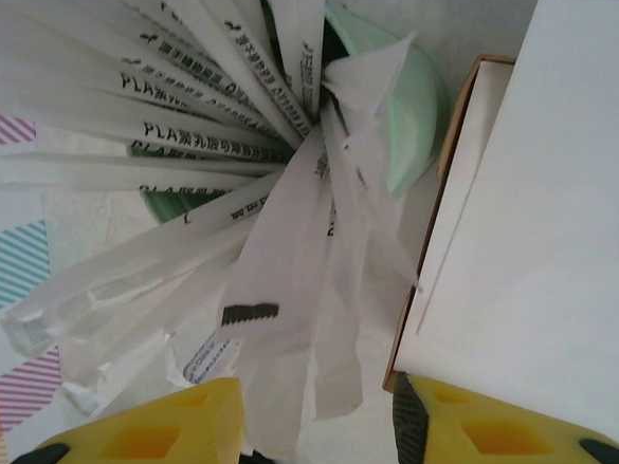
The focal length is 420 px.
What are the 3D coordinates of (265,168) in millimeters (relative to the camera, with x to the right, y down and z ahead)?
(-20, -29, 192)

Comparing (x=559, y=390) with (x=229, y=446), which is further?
(x=559, y=390)

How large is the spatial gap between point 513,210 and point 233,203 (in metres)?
0.15

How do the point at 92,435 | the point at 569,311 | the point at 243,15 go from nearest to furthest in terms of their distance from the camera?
the point at 92,435
the point at 243,15
the point at 569,311

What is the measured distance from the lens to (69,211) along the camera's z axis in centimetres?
43.6

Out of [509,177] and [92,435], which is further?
[509,177]

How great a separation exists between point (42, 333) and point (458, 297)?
0.690 feet

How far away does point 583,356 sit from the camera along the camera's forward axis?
0.747ft

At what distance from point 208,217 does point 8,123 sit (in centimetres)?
35.6

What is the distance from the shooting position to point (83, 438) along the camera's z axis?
0.211ft

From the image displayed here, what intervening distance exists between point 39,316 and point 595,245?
241 millimetres

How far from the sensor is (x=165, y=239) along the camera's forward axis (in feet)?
0.48

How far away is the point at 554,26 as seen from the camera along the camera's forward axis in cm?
17.1

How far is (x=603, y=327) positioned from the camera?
21.9cm

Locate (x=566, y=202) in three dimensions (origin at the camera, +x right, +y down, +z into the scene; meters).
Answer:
(0.128, -0.015, 0.205)

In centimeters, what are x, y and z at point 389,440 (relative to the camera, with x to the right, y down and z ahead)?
(7.0, 18.0, 35.4)

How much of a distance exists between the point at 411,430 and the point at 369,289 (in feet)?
0.79

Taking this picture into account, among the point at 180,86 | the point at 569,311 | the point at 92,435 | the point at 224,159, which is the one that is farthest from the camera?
the point at 569,311

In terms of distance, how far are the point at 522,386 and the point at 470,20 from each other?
218mm

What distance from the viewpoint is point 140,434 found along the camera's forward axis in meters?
0.07

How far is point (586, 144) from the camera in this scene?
0.19 m

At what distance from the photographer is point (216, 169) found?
0.566 ft
